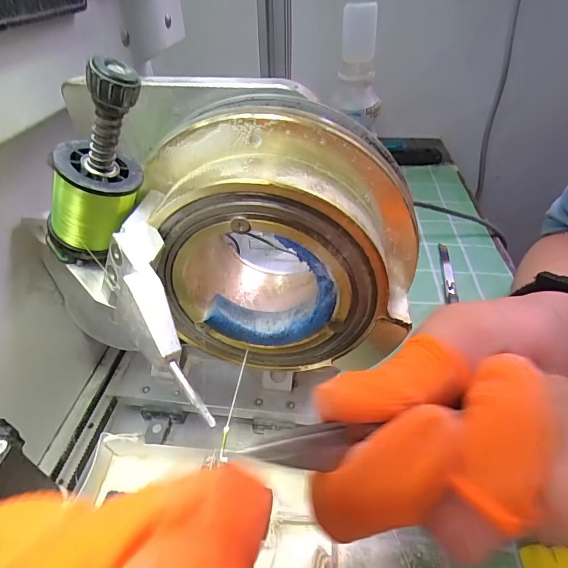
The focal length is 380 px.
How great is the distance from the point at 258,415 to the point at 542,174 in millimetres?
698

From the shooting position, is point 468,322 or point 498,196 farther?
point 498,196

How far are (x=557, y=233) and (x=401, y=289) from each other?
0.23 metres

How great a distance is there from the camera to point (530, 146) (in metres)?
0.63

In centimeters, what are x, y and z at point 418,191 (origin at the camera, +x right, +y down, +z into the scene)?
(18.5, -12.7, 51.7)

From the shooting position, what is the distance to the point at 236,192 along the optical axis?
4.64 inches

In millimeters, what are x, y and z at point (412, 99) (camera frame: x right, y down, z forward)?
(185, -264, 538)

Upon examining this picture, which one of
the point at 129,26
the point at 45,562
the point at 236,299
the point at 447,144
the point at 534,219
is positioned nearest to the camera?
the point at 45,562

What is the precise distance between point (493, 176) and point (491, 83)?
0.519 ft

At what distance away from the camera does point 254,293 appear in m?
0.19

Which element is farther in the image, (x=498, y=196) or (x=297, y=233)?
(x=498, y=196)

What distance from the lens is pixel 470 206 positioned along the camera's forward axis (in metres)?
0.47

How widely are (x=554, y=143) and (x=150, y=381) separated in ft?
2.40

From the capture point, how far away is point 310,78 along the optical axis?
453 mm

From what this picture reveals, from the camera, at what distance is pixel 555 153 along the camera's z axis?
64.3cm

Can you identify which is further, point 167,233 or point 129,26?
point 129,26

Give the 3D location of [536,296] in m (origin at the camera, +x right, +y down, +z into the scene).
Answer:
(0.145, 0.007, 0.215)

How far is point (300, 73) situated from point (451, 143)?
1.095ft

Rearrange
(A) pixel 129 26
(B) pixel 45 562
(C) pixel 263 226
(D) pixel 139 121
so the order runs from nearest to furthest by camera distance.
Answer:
(B) pixel 45 562
(C) pixel 263 226
(D) pixel 139 121
(A) pixel 129 26

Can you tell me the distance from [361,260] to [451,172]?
475 mm

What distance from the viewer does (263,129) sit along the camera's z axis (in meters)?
0.12

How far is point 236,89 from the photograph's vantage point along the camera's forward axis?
5.51 inches

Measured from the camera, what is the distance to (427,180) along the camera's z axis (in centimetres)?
51.3
